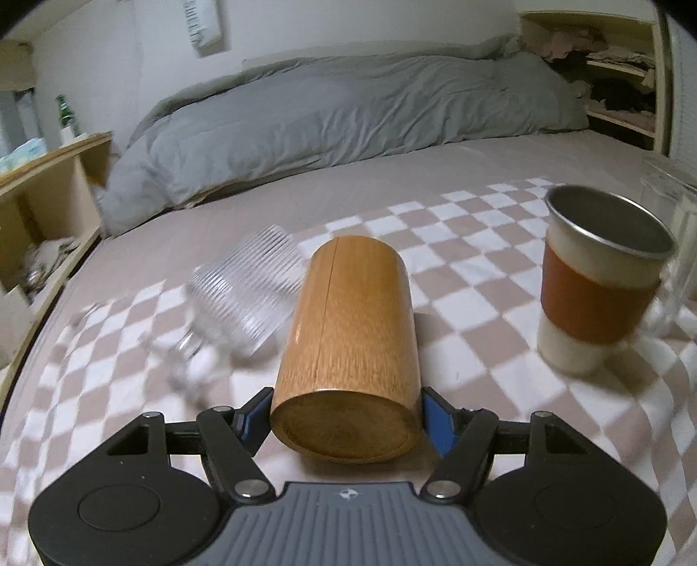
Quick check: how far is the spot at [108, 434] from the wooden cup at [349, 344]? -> About 207 millimetres.
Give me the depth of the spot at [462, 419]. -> About 101 millimetres.
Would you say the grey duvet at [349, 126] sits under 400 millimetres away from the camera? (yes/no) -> No.
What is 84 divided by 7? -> 12
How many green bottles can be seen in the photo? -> One
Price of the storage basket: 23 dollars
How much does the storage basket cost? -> The storage basket costs 23 dollars.
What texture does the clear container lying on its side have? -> Ridged lines
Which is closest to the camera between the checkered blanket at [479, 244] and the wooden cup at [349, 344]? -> The wooden cup.
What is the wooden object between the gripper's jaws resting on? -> It is resting on the checkered cloth.
